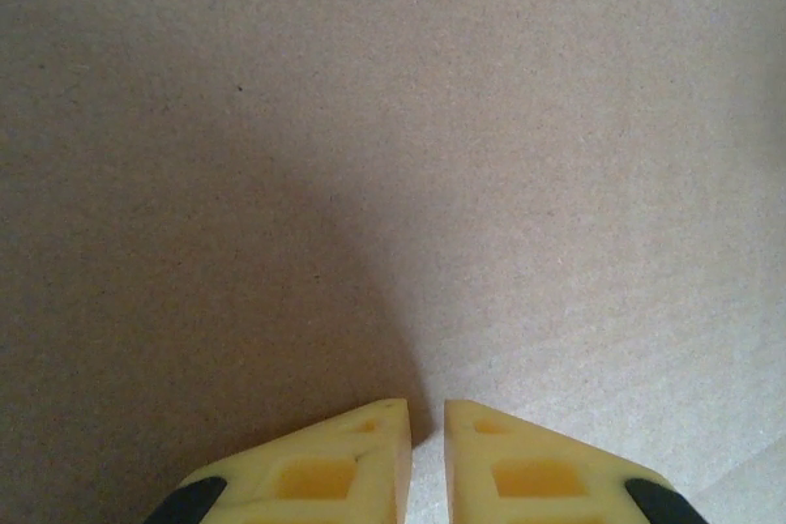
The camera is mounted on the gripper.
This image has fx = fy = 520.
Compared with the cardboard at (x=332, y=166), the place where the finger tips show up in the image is lower.
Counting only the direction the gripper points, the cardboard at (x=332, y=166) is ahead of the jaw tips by 1.3 cm.
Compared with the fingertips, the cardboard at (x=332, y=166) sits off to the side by 1.5 cm left.
